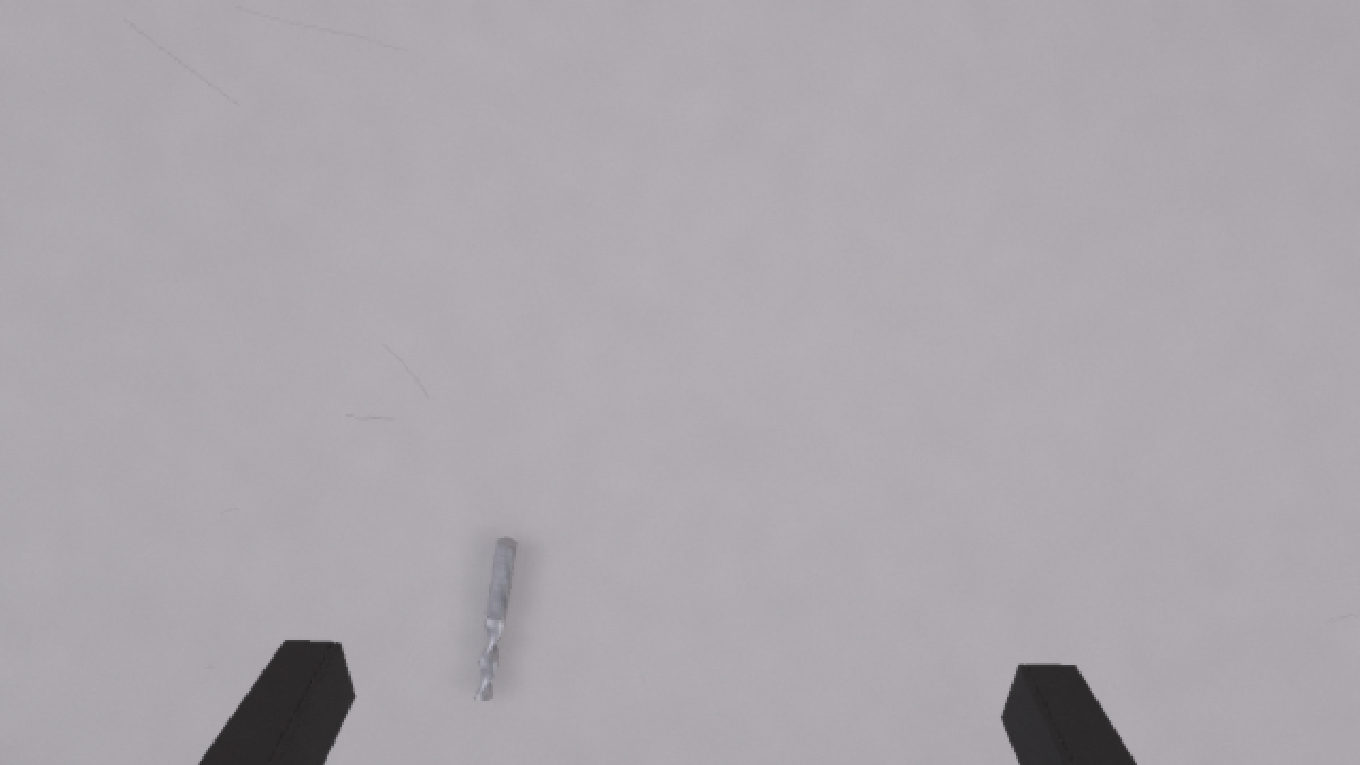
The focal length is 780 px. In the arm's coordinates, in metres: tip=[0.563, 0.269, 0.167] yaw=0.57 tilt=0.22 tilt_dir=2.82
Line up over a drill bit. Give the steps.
Drill bit: pixel (496, 613)
Where the gripper would land: (740, 417)
Error right in the image ≈ -0.071 m
Error up in the image ≈ -0.068 m
Image right, in the arm's axes = (cos(yaw), sin(yaw)) = (cos(0.57), sin(0.57)) = (0.842, 0.540)
Image up, in the arm's axes = (-sin(yaw), cos(yaw)) = (-0.540, 0.842)
Move = error right × image right + error up × image up = -0.071 × (0.842, 0.540) + (-0.068) × (-0.540, 0.842) = (-0.023, -0.096) m
Goal = tip + move = (0.563, 0.269) + (-0.023, -0.096) = (0.540, 0.173) m
Distance to move = √((-0.023)² + (-0.096)²) = 0.099 m
Lined up before moving (within 0.02 m)? 0.099 ≥ 0.02, so no
